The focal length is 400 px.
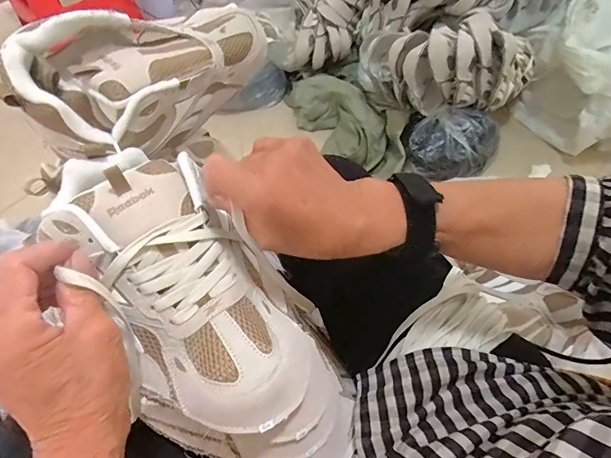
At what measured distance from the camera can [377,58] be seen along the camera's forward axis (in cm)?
108.5

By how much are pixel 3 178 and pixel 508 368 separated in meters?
1.424

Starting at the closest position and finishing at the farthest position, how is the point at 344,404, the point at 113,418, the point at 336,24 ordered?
the point at 113,418 → the point at 344,404 → the point at 336,24

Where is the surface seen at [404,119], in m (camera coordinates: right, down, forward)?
(0.263, -0.293, 1.067)

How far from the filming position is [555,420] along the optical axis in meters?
0.276

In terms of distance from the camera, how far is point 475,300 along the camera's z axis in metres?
0.418

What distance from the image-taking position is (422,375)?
0.368m

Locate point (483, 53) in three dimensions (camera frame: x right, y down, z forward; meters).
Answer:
(0.402, -0.396, 0.906)

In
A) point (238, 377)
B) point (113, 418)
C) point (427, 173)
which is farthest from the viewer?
point (427, 173)

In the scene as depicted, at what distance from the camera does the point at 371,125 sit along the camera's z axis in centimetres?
113.2

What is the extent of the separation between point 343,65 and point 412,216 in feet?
3.724

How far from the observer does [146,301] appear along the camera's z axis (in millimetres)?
275

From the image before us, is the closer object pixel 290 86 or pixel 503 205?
pixel 503 205

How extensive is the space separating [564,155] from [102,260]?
3.914ft

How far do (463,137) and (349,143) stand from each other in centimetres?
30.2

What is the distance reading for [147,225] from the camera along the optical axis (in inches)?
11.36

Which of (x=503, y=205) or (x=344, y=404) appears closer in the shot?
(x=503, y=205)

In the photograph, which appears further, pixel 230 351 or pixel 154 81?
pixel 154 81

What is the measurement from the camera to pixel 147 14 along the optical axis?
1792 millimetres

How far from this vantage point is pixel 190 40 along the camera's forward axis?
385 mm

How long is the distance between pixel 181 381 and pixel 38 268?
11.9 centimetres

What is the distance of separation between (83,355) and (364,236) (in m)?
0.181

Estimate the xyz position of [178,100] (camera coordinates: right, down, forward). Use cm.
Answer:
(-11.1, -11.2, 35.1)
